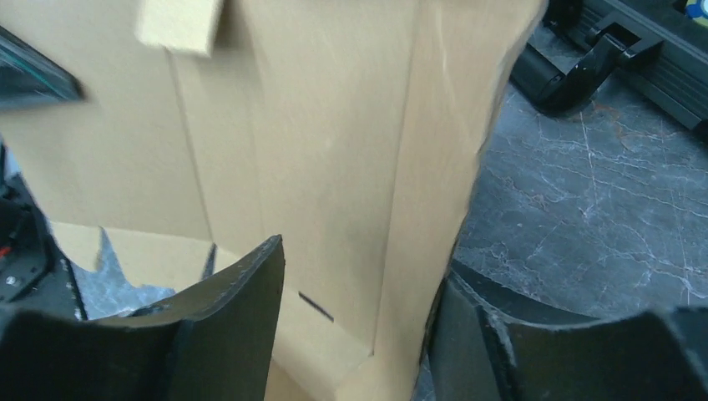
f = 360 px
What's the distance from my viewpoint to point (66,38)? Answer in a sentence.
The photo places point (66,38) at a depth of 19.2 cm.
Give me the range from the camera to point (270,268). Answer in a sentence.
Point (270,268) appears at a camera distance of 12.1 cm.
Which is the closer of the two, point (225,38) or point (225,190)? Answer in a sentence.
Between point (225,190) and point (225,38), the nearer to the camera turns out to be point (225,38).
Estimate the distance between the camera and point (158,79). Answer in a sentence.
Relative to the camera, point (158,79) sits at a depth of 19.2 cm.
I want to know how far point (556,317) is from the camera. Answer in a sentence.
The depth of point (556,317) is 6.7 cm.
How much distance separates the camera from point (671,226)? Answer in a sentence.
Point (671,226) has a depth from the camera of 20.5 cm.
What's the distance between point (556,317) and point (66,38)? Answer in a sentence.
A straight line from point (556,317) to point (66,38) would be 25.4 cm long.
